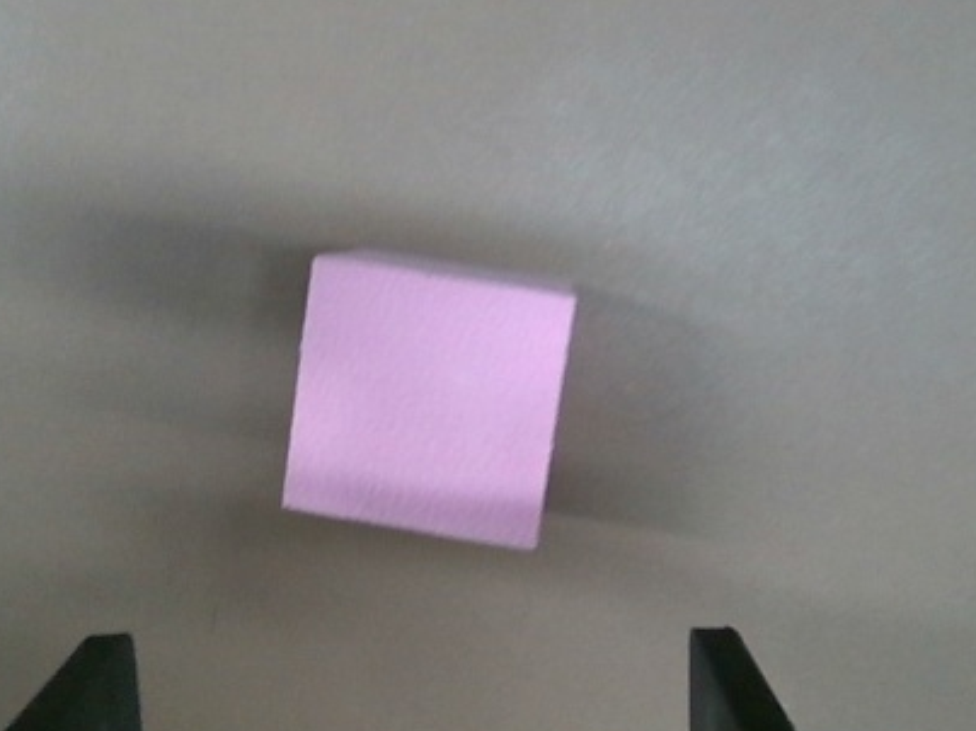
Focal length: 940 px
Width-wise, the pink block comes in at 0.059 meters.
